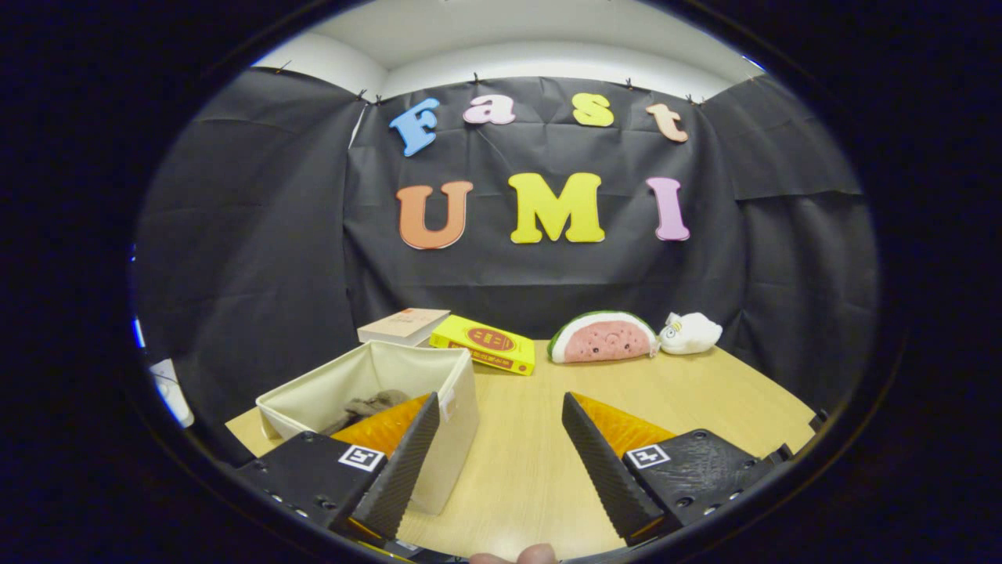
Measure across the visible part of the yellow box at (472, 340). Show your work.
Physical size ~ 26.1 cm
Edge pixels: (435, 329), (534, 360)
Apparent size = sqrt((534 - 435)**2 + (360 - 329)**2) = 104 px
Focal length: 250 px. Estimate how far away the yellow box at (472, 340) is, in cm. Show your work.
Depth = focal length * physical size / apparent size = 250 * 26.1 / 104 = 62.7 cm
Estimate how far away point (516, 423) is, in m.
0.38
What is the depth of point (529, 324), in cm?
96.1
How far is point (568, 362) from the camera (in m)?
0.64
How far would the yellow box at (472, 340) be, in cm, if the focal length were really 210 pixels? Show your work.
Depth = focal length * physical size / apparent size = 210 * 26.1 / 104 = 52.7 cm
